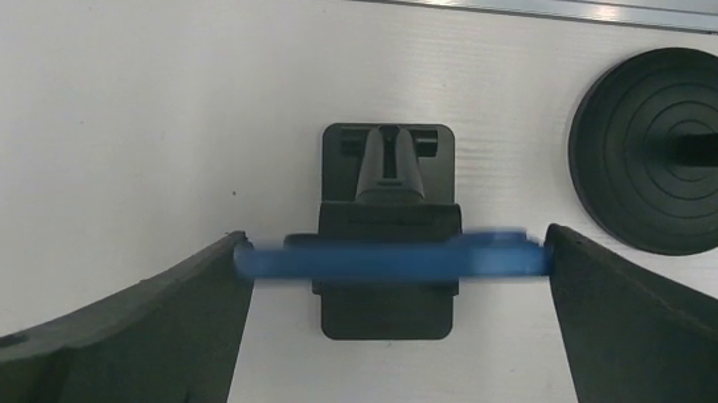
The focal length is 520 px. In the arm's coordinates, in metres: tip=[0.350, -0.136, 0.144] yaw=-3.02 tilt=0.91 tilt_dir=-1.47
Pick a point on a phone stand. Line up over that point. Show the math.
Phone stand: pixel (388, 313)
Where the gripper would land: (400, 241)
Error right in the picture ≈ -0.005 m
Error up in the picture ≈ -0.050 m
Picture right, in the arm's axes = (cos(yaw), sin(yaw)) = (cos(-3.02), sin(-3.02)) = (-0.993, -0.121)
Picture up, in the arm's axes = (-sin(yaw), cos(yaw)) = (0.121, -0.993)
Move = error right × picture right + error up × picture up = -0.005 × (-0.993, -0.121) + (-0.050) × (0.121, -0.993) = (-0.001, 0.050) m
Goal = tip + move = (0.350, -0.136) + (-0.001, 0.050) = (0.349, -0.086) m
Length of the move = √((-0.001)² + 0.050²) = 0.050 m
Lined up before moving (within 0.02 m)? 0.050 ≥ 0.02, so no
